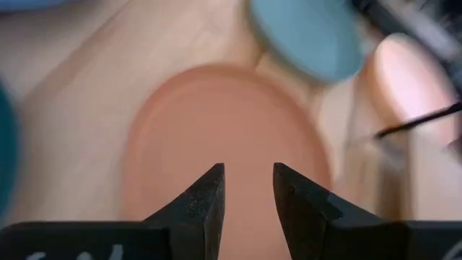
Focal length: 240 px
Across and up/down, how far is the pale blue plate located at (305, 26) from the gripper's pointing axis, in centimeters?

7.9 centimeters right; 7.5 centimeters up

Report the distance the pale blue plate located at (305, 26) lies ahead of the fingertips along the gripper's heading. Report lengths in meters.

0.207 meters

